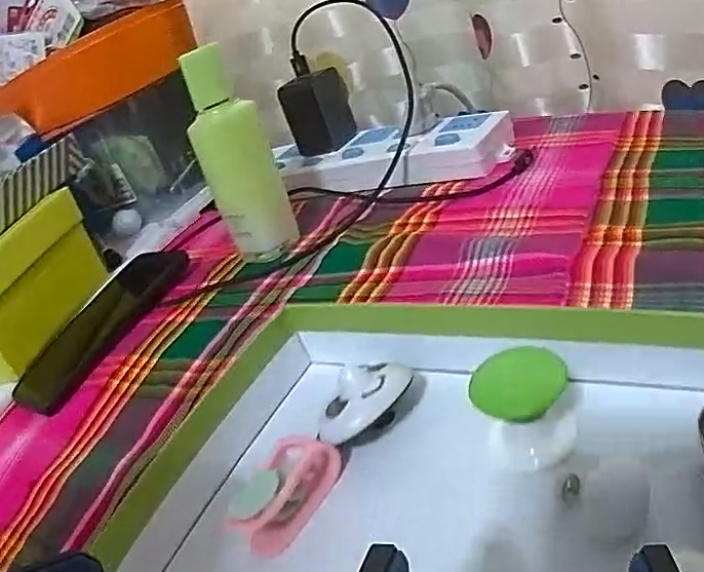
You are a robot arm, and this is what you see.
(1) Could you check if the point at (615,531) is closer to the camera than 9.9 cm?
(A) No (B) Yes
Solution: (A)
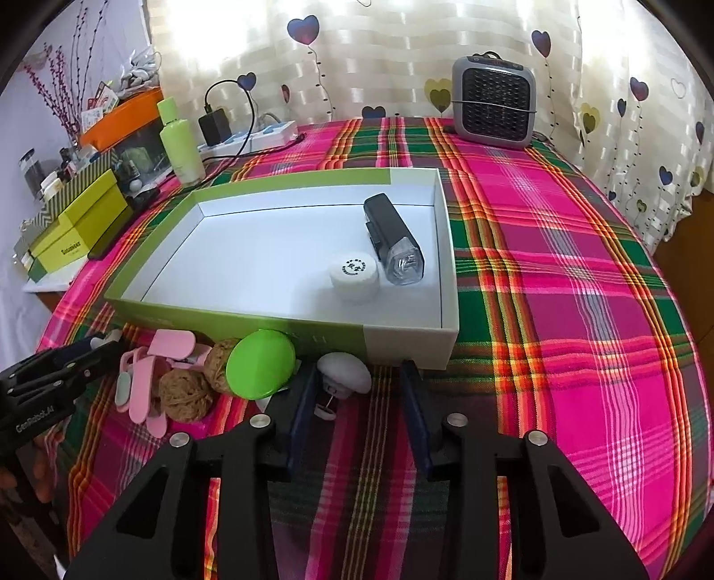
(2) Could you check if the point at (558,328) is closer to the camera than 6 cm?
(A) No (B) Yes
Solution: (A)
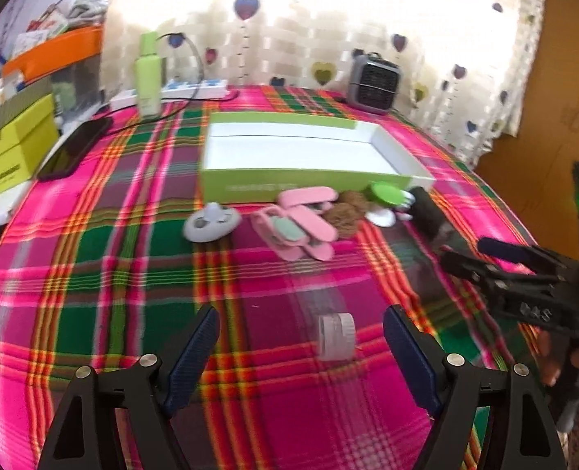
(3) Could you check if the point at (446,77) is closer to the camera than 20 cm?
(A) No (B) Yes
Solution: (A)
